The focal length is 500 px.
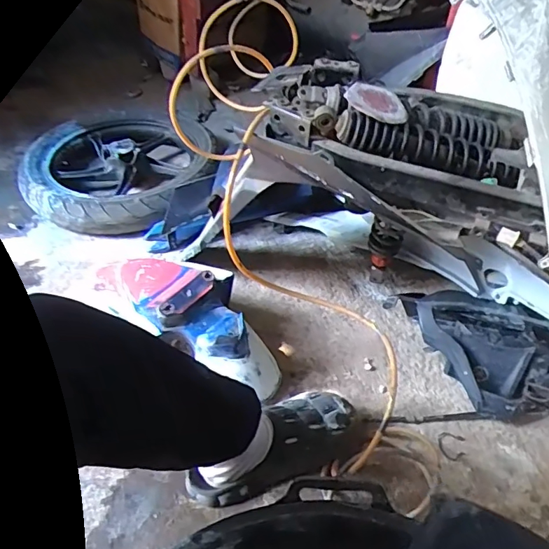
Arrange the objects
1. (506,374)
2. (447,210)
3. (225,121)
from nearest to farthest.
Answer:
(447,210) → (506,374) → (225,121)

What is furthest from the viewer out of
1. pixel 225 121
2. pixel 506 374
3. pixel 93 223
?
pixel 225 121

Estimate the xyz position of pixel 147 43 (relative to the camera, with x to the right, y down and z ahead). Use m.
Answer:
(-0.385, -0.698, 1.511)

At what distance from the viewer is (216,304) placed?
809mm

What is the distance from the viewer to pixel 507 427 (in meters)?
0.792

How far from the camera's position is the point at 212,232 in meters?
0.882

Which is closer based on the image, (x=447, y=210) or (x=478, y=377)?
(x=447, y=210)

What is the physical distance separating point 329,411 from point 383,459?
0.111 meters

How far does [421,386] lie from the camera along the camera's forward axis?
33.59 inches

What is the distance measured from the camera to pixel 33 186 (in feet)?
3.486

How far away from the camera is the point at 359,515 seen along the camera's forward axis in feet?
1.725

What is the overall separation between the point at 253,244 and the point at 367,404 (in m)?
0.439

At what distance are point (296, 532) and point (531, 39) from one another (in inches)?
23.69

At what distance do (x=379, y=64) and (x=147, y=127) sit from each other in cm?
60.2

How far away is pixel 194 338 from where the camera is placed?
0.774m

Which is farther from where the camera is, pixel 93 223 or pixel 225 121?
pixel 225 121

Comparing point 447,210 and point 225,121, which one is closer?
point 447,210

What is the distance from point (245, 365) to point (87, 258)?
0.481 m

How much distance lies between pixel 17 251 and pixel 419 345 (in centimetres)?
85.0

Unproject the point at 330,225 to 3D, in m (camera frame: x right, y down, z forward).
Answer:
(0.122, -0.106, 1.090)

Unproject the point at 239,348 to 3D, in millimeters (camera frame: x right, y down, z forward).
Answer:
(-55, 114, 771)

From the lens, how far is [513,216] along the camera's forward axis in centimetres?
57.9

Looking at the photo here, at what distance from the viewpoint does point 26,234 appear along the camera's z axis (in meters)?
1.104
